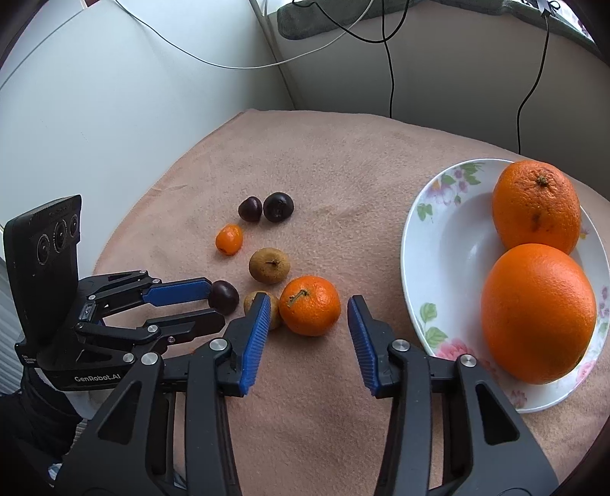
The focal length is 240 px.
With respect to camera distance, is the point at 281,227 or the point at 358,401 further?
the point at 281,227

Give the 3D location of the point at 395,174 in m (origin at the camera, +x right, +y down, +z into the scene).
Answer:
(0.082, -0.060, 0.197)

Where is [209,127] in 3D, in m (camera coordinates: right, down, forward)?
(-0.185, -0.218, 0.385)

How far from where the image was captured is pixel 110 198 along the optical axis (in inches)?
11.09

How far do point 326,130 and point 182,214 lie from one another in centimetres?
21.2

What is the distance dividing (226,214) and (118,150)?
9.67 inches

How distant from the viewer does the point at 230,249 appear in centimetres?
19.8

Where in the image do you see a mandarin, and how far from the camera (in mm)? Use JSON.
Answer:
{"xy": [310, 305], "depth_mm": 126}

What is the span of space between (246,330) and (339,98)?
47.8 cm

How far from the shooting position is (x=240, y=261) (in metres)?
0.198

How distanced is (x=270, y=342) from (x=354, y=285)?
0.069 m

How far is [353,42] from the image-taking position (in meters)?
0.293

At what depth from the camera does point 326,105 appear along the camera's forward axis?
18.08 inches

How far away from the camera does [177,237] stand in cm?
24.3

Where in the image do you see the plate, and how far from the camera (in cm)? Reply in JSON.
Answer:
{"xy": [431, 244], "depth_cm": 13.1}

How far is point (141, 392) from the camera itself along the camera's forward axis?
47 millimetres

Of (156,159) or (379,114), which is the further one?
(379,114)

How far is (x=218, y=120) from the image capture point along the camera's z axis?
1.287 ft

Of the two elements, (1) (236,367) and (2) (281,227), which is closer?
(1) (236,367)

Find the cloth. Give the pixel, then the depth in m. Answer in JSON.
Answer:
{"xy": [343, 172], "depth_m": 0.223}
